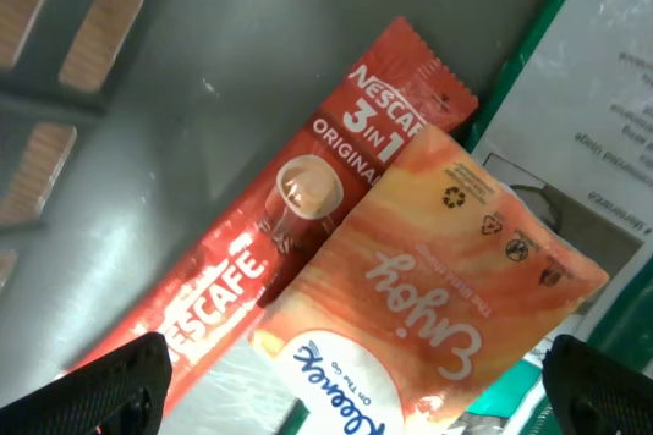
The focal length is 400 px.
the orange packet near (440, 282) L/R - right
the long red coffee packet near (399, 93) L/R - right
vertical aim offset for the orange packet near (440, 282), gripper frame - up: 1.6 cm
gripper-frame up/down to the long red coffee packet near (399, 93) - up: 5.4 cm
